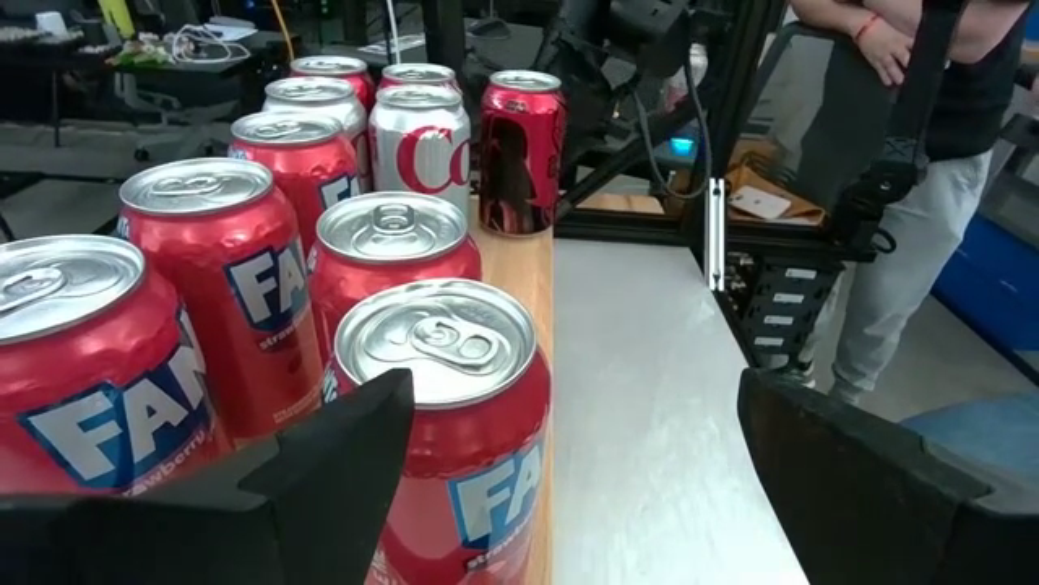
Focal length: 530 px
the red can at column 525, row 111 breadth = 6 cm
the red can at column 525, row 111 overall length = 12 cm
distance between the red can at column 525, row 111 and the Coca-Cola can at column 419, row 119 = 9 cm
